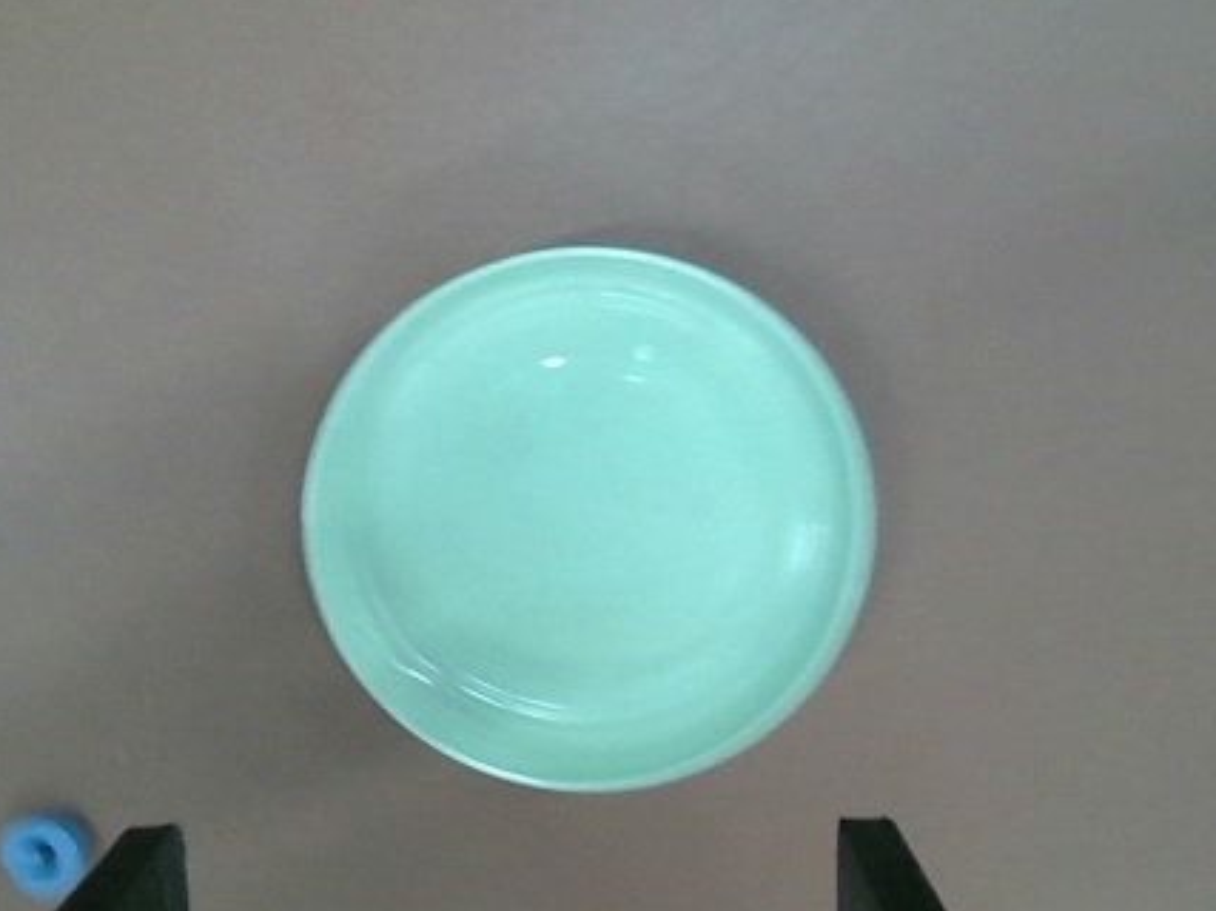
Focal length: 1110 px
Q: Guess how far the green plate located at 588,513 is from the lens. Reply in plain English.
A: Seen from the camera, the green plate located at 588,513 lies at a depth of 409 millimetres.
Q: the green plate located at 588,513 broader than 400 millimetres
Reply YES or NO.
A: NO
